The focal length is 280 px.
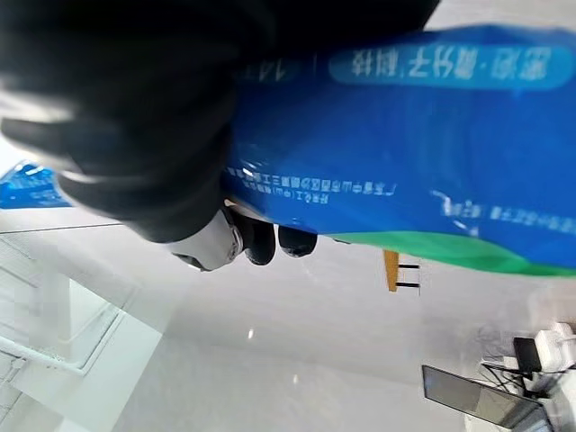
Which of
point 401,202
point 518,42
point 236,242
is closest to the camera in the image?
point 518,42

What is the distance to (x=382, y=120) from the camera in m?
0.07

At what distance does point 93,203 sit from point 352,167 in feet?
0.22

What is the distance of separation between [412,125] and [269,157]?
0.117ft

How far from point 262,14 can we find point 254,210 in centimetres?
5.3

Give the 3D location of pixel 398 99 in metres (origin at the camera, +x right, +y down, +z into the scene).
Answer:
(0.029, -0.030, 0.065)

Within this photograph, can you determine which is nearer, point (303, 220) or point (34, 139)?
point (34, 139)

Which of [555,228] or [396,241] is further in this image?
[396,241]

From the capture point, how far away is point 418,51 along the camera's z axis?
0.205ft

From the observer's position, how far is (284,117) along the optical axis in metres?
0.07

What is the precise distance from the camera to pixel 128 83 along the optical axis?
51mm

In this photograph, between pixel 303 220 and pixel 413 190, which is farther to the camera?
pixel 303 220

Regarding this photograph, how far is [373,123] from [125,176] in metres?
0.06

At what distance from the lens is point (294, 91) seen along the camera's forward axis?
0.07 meters

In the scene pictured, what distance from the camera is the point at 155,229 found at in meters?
0.08

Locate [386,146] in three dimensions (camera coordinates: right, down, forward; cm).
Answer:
(2.7, -2.0, 6.8)

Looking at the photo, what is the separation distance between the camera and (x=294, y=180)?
8.1cm

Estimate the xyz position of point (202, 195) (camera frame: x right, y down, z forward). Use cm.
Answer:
(-2.0, -1.0, 8.0)

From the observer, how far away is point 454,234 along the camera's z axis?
7.3 cm

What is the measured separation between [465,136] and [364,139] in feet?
0.07

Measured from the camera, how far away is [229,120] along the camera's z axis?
2.91 inches

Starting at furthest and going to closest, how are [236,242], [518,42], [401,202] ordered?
[236,242] > [401,202] > [518,42]
